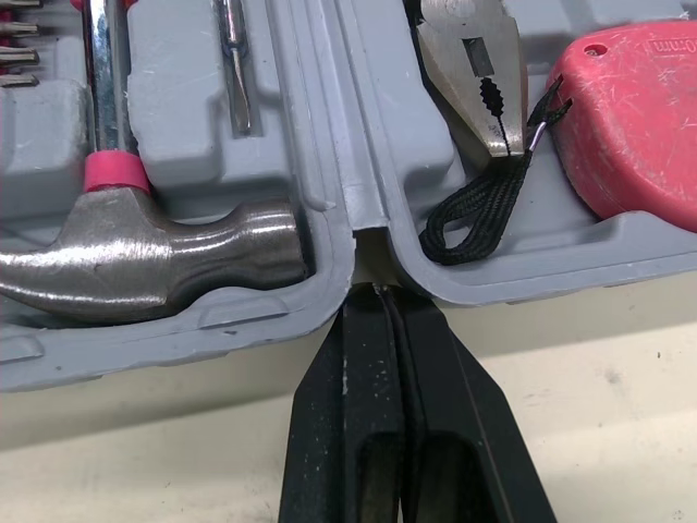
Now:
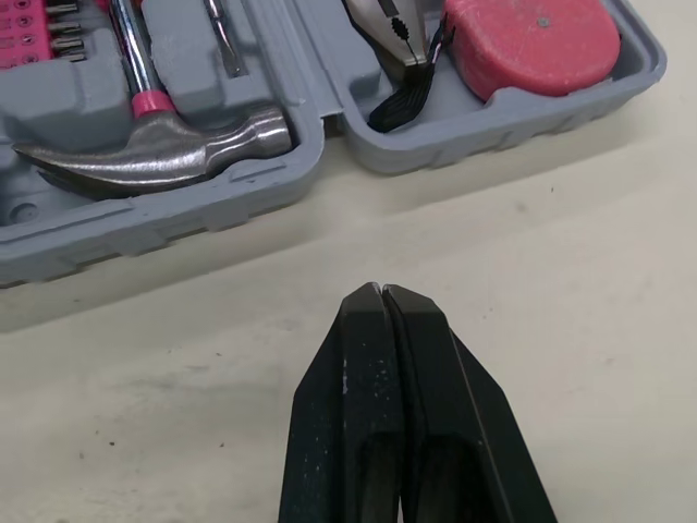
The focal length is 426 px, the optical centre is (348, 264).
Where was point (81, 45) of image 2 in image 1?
[34, 59]
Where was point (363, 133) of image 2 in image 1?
[412, 267]
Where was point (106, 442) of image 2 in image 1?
out of view
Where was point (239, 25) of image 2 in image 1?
[260, 62]
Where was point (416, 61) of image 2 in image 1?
[508, 151]
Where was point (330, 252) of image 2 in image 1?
hidden
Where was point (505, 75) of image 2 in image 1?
[640, 195]
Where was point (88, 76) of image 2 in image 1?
[26, 115]
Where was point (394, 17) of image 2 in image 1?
[486, 78]
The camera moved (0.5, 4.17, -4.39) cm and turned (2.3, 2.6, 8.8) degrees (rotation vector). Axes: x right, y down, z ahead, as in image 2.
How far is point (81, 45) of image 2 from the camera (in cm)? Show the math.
In image 1: (34, 59)
Lens distortion: small
With the camera's turn undone = (34, 59) rotated by (-2.3, -2.6, -8.8) degrees = (-19, 125)
Disparity in x = -19 - 81 = -100 px
Pixels from centre = -19 - 348 = -367 px
Depth = (focal length * move right - pixels from centre * move ahead) / disparity = (426 * 0.5 - (-367) * (-4.39)) / (-100) = (213 - 1611.13) / (-100) = -1398.13 / (-100) = 14.0 cm
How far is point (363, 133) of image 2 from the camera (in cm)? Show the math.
In image 1: (412, 267)
Lens distortion: small
With the camera's turn undone = (412, 267) rotated by (-2.3, -2.6, -8.8) degrees = (393, 276)
Disparity in y = 276 - 133 = 143 px
Pixels from centre = 276 - 264 = 12 px
Depth = (focal length * move down - pixels from centre * move ahead) / disparity = (426 * 4.17 - 12 * (-4.39)) / 143 = (1776.42 - (-52.68)) / 143 = 1829.1 / 143 = 12.8 cm
